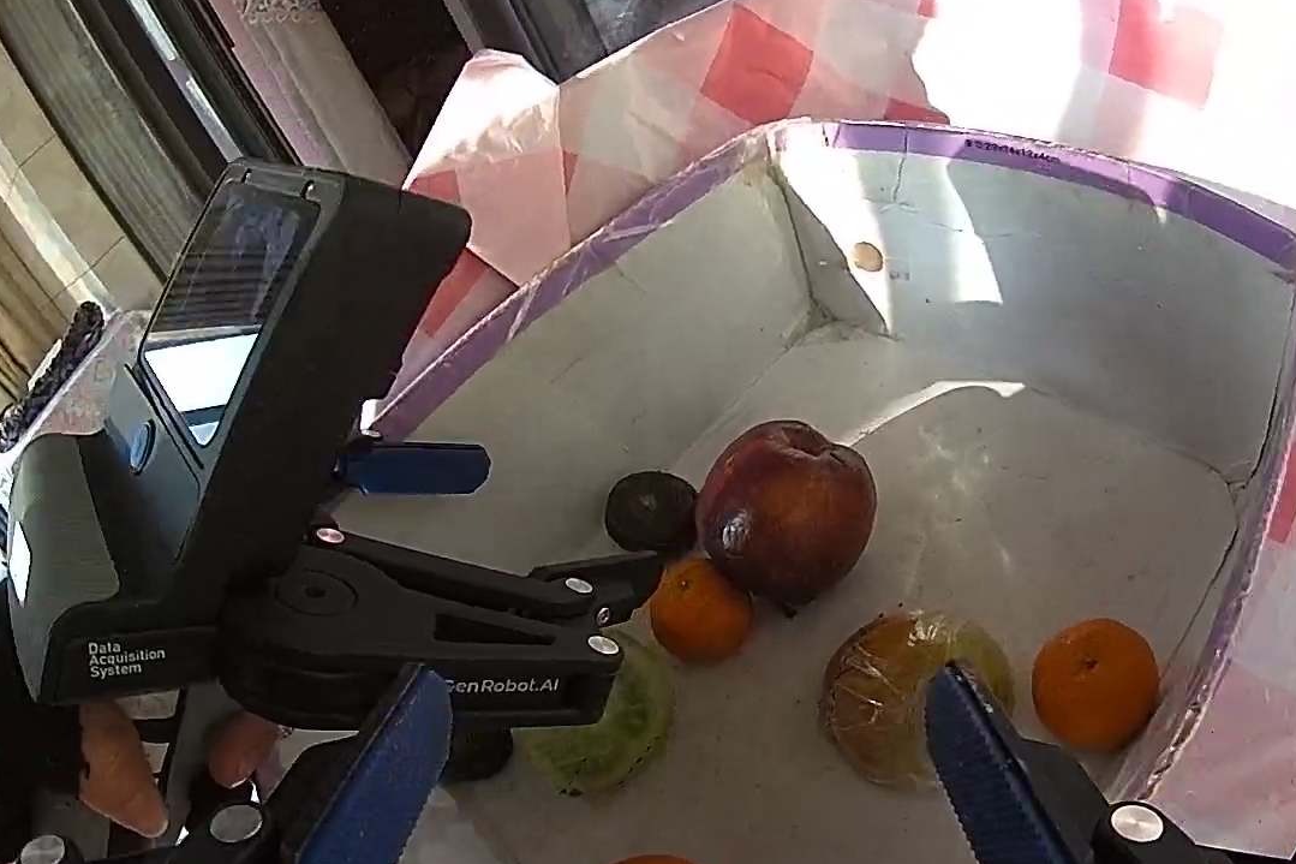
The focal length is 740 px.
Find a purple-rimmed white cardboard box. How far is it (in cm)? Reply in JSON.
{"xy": [1056, 349], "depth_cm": 27.8}
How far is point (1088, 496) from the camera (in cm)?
26.1
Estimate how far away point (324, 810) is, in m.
0.07
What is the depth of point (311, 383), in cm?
11.5
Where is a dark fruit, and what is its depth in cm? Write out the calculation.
Location: (789, 501)
Endpoints: (710, 471), (860, 554)
Size in pixels = √((860 - 710)² + (554 - 471)²) = 171 px
Actual size ≈ 6.2 cm
Distance from the camera = focal length · actual size / size in pixels = 740 · 6.2 / 171 = 26.8 cm
